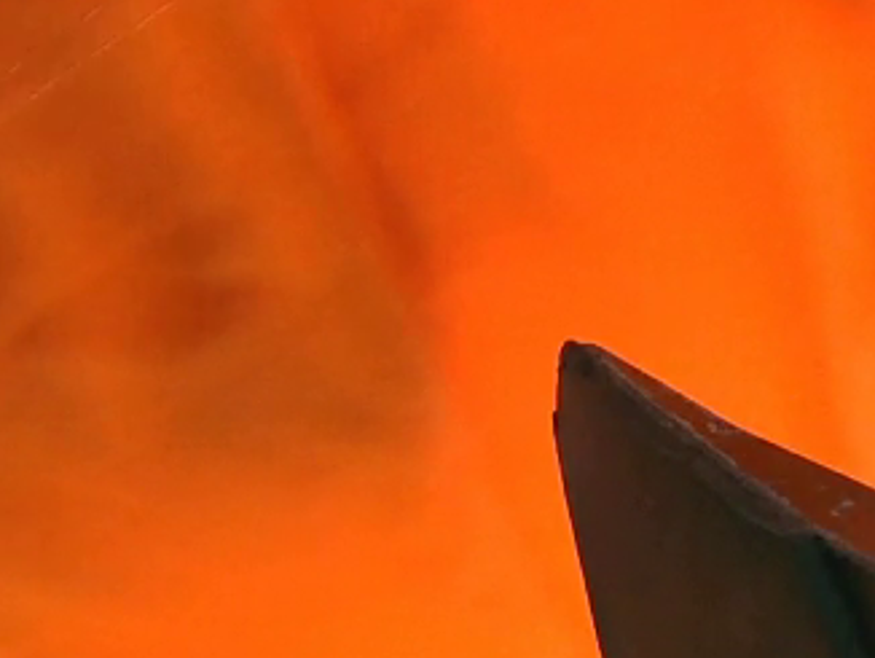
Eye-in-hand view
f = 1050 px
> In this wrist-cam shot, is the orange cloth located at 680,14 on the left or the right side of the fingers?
right
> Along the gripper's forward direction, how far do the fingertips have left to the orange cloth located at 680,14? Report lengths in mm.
77
